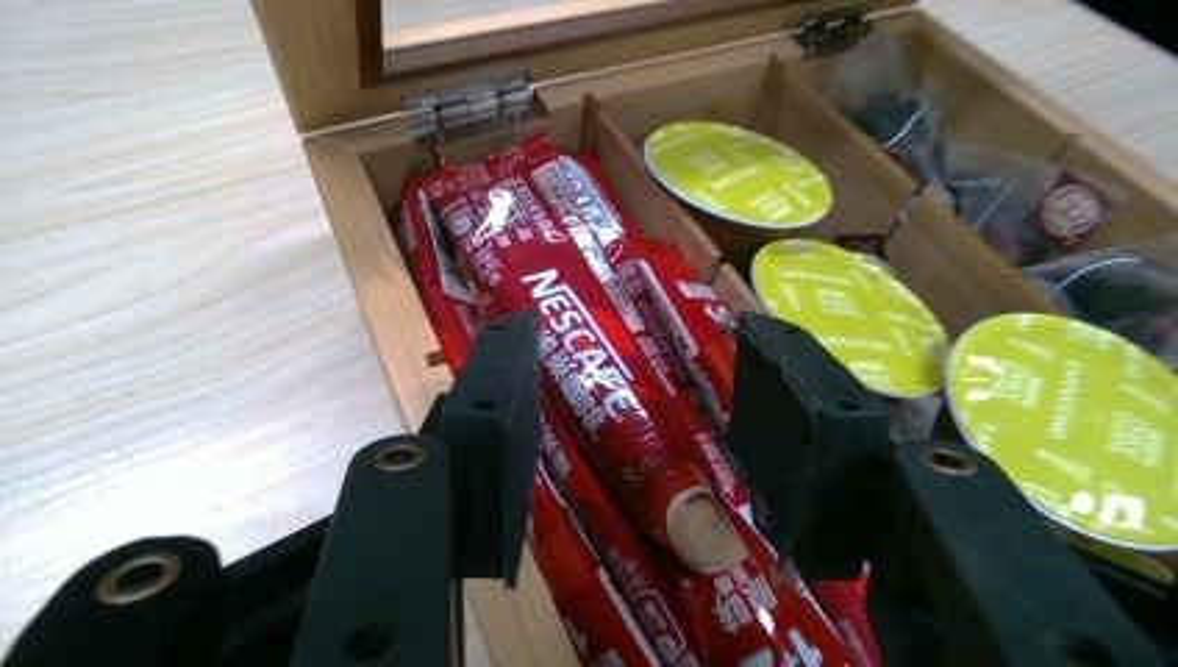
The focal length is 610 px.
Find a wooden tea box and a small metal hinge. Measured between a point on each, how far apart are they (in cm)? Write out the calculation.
Wooden tea box: pixel (407, 98), depth ≈ 15.7 cm
Small metal hinge: pixel (479, 104), depth ≈ 16.7 cm
Gap across the image ≈ 1.7 cm
Depth gap = 16.7 − 15.7 = 1.0 cm
Straight-line distance = √(gap across the image² + depth gap²) = √(1.7² + 1.0²) = 2.0 cm
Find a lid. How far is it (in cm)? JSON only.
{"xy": [1062, 396], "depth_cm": 12.3}
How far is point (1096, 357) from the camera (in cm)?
13.0
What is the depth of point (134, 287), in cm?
21.5
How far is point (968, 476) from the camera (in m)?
0.064
